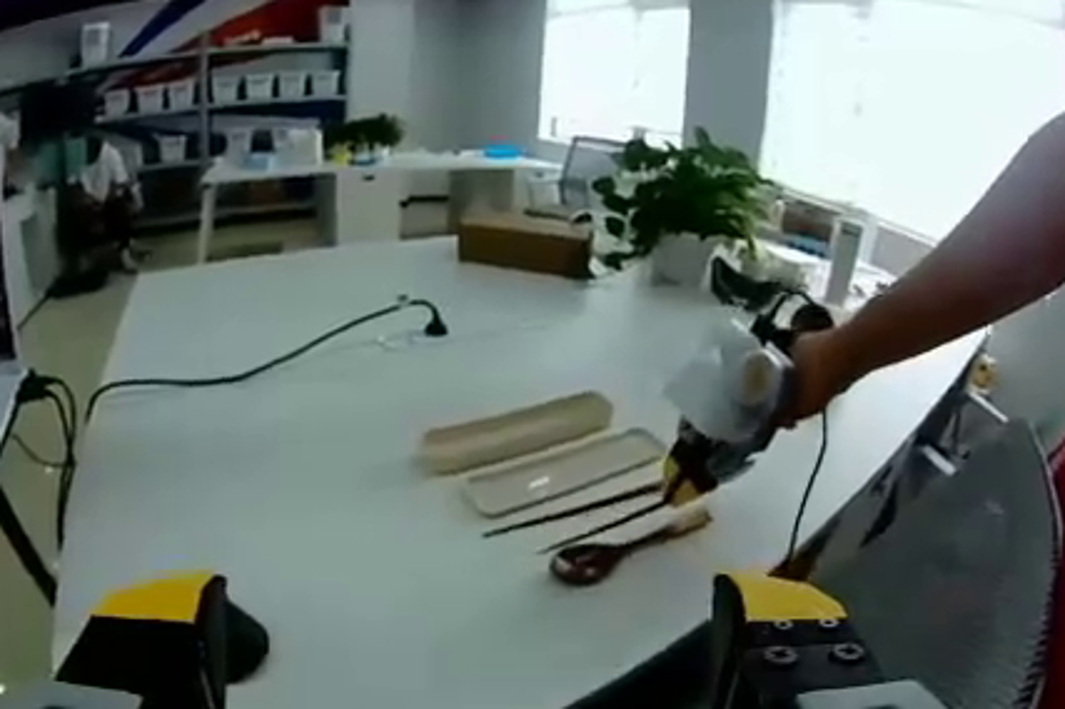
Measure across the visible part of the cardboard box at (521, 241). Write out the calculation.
Actual size ≈ 31.0 cm
Edges: (461, 232), (589, 253)
Size in the image = √((589 - 461)² + (253 - 232)²) = 130 px
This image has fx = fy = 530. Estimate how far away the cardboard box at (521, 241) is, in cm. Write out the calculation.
Distance from the camera = focal length × actual size / size in the image = 530 × 31.0 / 130 = 126.4 cm
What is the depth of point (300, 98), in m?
5.399
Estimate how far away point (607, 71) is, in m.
4.013
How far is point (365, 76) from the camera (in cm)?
561.9
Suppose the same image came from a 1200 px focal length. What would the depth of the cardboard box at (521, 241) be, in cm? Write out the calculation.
Distance from the camera = focal length × actual size / size in the image = 1200 × 31.0 / 130 = 286.2 cm
